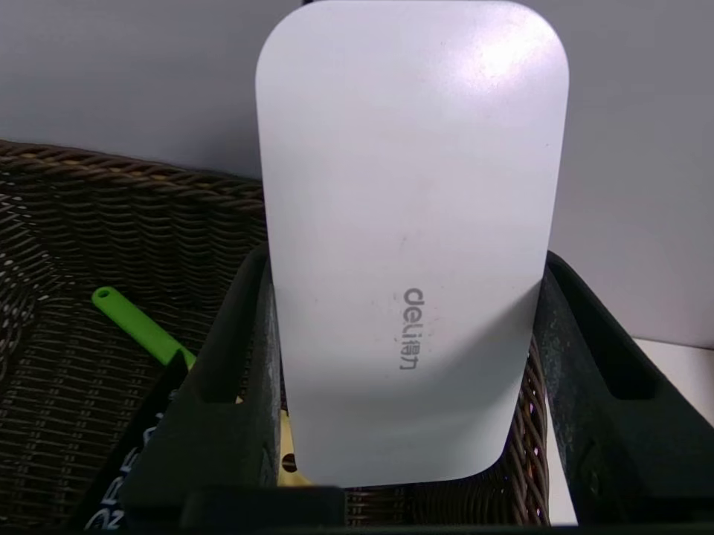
Query: What's the as-the-crow-flies distance from the spot at pixel (x=271, y=86) to the white oblong case at (x=407, y=223)? Reply in plain English.
Result: Around 1.7 inches.
Query: Can you tell how far the white oblong case at (x=407, y=223) is from the camera? Reply in plain English.
Result: It's roughly 4.6 inches from the lens.
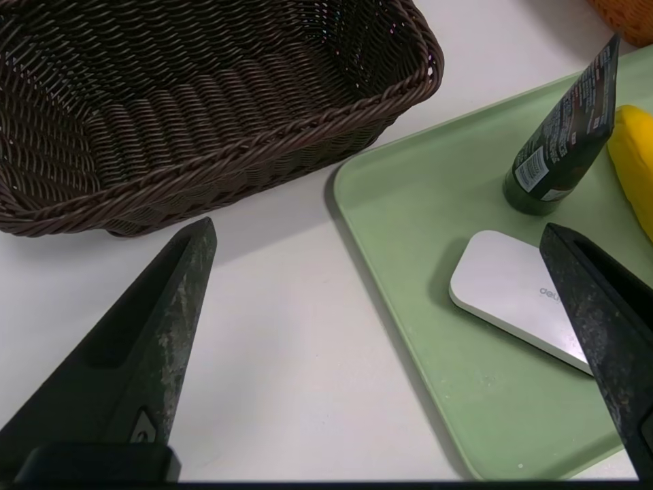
Query: What's the as-the-crow-flies distance from the dark tube at (x=561, y=143) to the dark brown basket at (x=181, y=103)? Reply in plain English.
Result: Around 12.1 inches.
Query: Can you tell how far the dark brown basket at (x=181, y=103) is from the camera? Reply in plain English.
Result: It's roughly 15.3 inches from the lens.
